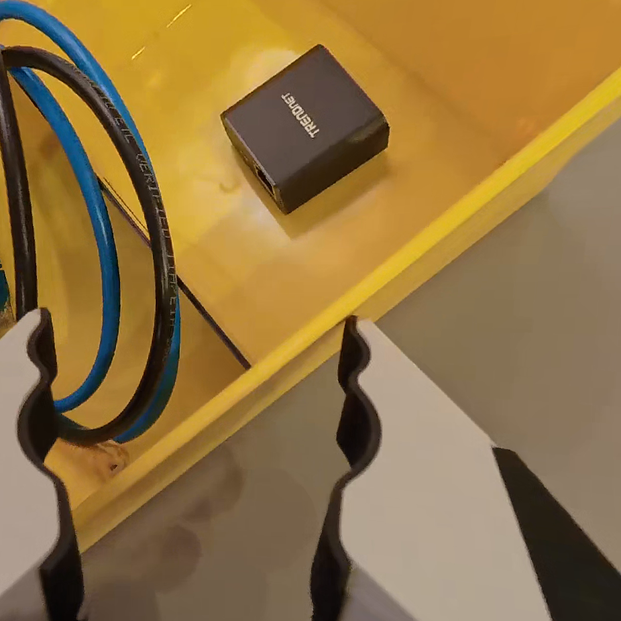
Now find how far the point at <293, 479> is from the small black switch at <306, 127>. 14.1 cm
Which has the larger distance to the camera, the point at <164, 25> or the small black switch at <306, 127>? the point at <164, 25>
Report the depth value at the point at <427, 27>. 23.4 cm
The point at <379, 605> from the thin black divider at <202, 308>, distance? 17.5 cm
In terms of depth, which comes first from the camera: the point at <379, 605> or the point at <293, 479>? the point at <379, 605>
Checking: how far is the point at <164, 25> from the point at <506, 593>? 28.3 cm
